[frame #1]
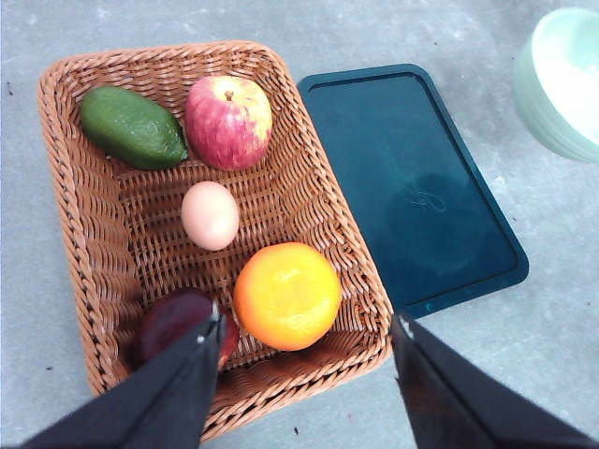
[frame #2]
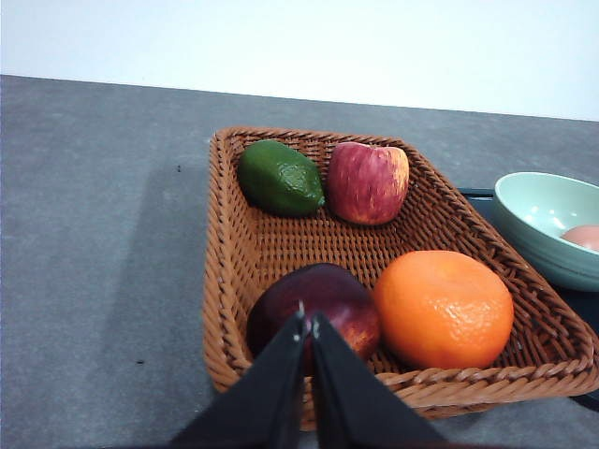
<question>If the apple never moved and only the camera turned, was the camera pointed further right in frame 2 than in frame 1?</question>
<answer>No</answer>
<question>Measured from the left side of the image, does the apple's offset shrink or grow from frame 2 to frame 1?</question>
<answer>Shrink</answer>
